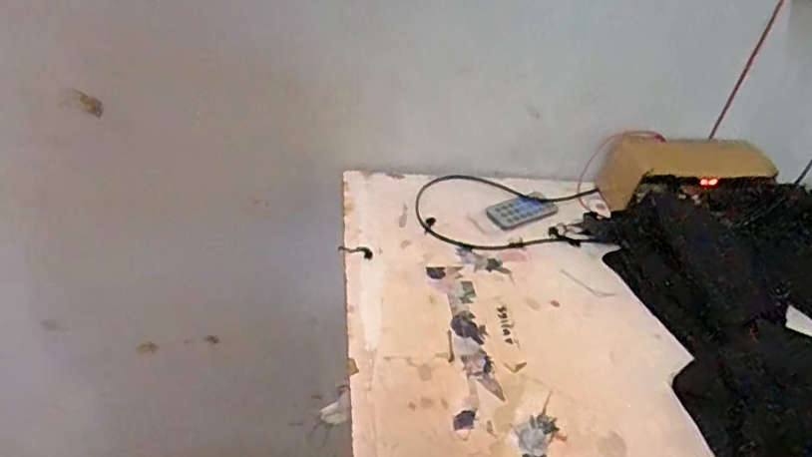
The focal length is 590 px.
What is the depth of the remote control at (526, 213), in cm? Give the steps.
Opposite edges: (494, 224), (554, 203)
Physical size parallel to the image plane ~ 7.3 cm
Size in the image = sqrt((554 - 494)**2 + (224 - 203)**2) = 64 px
Distance from the camera = focal length * physical size / size in the image = 590 * 7.3 / 64 = 67.3 cm
